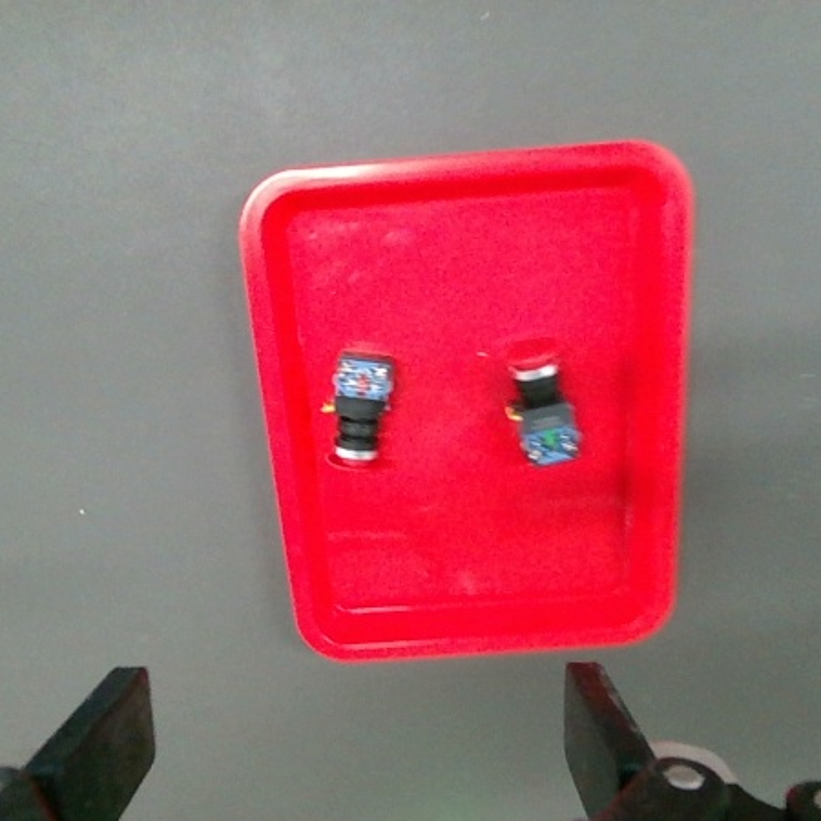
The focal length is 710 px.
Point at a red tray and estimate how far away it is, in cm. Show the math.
Pixel: (455, 238)
Opposite edges: (461, 153), (500, 652)
Apparent span = sqrt((500 - 461)**2 + (652 - 153)**2) = 501 px
True span ~ 34.0 cm
Depth = focal length * true span / apparent span = 710 * 34.0 / 501 = 48.2 cm
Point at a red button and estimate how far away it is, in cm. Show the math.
Pixel: (360, 405)
Opposite edges: (363, 354), (363, 460)
Apparent span = 460 - 354 = 106 px
True span ~ 7.0 cm
Depth = focal length * true span / apparent span = 710 * 7.0 / 106 = 46.9 cm
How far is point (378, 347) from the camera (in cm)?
46.2
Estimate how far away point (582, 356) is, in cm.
46.3
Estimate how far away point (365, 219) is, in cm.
43.6
